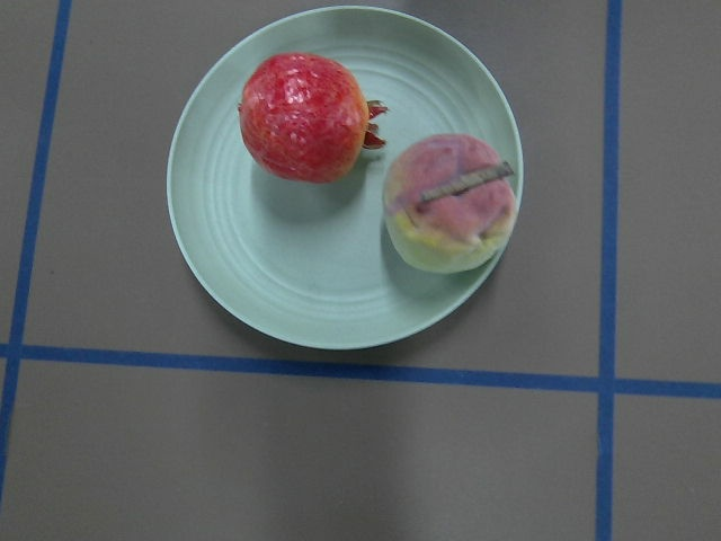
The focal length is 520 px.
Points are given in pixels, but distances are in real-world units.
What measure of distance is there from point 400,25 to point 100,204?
9.68 inches

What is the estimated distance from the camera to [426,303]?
332 millimetres

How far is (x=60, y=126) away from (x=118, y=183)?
0.211ft

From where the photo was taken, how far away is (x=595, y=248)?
34.8cm

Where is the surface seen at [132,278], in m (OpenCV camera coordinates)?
(-0.161, 0.007, 0.367)

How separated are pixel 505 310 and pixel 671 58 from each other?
0.211 m

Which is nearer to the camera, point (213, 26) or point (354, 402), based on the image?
point (354, 402)

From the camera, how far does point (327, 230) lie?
356 millimetres

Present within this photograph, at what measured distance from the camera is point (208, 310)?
361mm

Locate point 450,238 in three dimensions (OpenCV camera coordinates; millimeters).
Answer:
(50, -17, 288)

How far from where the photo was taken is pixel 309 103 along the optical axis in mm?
295

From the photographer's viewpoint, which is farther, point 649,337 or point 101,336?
point 101,336

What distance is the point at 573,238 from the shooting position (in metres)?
0.350

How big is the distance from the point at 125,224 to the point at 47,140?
3.53 inches

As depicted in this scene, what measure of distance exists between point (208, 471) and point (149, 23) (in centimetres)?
32.7

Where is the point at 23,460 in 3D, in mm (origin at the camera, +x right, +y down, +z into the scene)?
(-234, 133, 358)

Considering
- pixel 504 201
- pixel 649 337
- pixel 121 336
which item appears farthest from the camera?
pixel 121 336

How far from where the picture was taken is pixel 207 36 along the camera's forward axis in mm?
383

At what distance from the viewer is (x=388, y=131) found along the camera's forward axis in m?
0.362

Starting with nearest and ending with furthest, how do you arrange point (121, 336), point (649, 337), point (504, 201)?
point (504, 201), point (649, 337), point (121, 336)

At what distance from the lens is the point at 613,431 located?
0.335 m

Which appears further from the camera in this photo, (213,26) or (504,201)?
(213,26)

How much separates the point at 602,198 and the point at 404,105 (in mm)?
149
